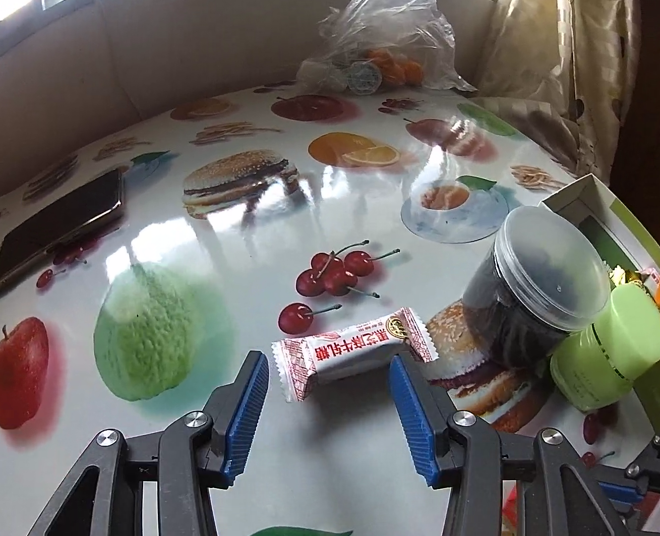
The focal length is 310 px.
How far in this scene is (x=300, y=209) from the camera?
0.697 ft

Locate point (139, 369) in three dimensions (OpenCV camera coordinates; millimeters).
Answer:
(-101, 53, 135)

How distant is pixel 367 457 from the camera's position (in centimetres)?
11.8

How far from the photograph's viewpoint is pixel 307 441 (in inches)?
4.81

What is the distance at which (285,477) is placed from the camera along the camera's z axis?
0.111m

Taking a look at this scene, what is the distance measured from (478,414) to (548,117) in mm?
638

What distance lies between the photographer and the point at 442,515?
10.0cm

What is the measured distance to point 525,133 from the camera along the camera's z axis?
0.499 metres

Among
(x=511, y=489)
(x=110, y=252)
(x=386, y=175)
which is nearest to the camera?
(x=511, y=489)

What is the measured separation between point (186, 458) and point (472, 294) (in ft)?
0.504

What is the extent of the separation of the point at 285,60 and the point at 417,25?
0.661ft

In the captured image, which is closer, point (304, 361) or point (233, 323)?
point (304, 361)

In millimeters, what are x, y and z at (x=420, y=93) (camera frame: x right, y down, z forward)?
(131, -254, 384)

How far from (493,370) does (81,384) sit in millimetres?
230

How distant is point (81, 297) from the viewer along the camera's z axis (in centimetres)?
15.8

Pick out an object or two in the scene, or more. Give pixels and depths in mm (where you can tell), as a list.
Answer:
- crumpled clear plastic bag (390, 33)
- white-and-red candy bar (354, 353): 129 mm
- table (238, 225): 201 mm
- phone (59, 230)

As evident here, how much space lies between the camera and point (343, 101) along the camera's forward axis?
0.341 meters

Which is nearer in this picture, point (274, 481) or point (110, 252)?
point (274, 481)
